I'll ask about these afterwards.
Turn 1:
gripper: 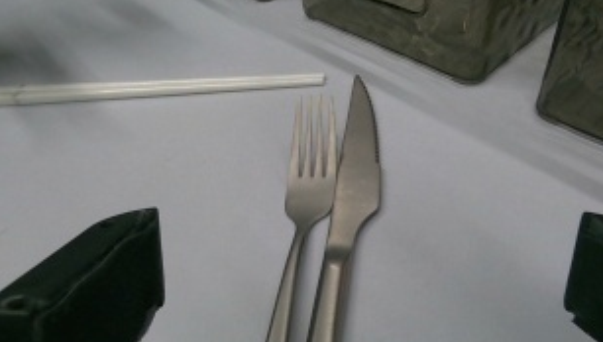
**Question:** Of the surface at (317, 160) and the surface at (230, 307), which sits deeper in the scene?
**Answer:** The surface at (317, 160).

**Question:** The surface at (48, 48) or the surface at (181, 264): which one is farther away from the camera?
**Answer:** The surface at (48, 48).

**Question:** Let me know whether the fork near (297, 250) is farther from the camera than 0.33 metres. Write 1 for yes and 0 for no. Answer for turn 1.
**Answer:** 0

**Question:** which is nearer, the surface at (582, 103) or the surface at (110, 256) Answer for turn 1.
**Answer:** The surface at (110, 256).

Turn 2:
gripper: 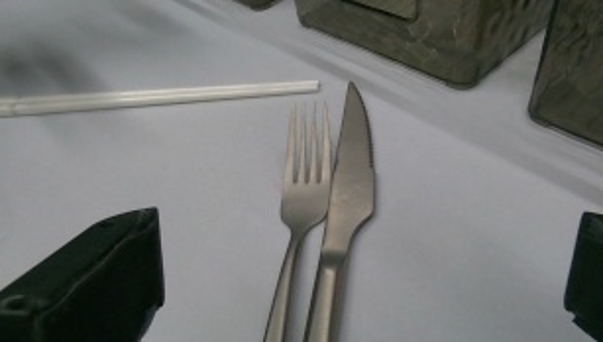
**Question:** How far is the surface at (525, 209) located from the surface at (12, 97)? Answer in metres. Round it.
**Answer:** 0.35 metres.

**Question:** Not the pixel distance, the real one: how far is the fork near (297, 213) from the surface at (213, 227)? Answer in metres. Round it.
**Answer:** 0.04 metres.

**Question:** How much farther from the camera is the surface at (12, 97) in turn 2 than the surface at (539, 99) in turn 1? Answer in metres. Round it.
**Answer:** 0.13 metres.

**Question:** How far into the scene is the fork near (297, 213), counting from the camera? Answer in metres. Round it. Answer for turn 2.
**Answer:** 0.20 metres.

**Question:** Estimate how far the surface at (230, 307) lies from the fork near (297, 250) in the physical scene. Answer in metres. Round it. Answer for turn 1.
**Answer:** 0.04 metres.

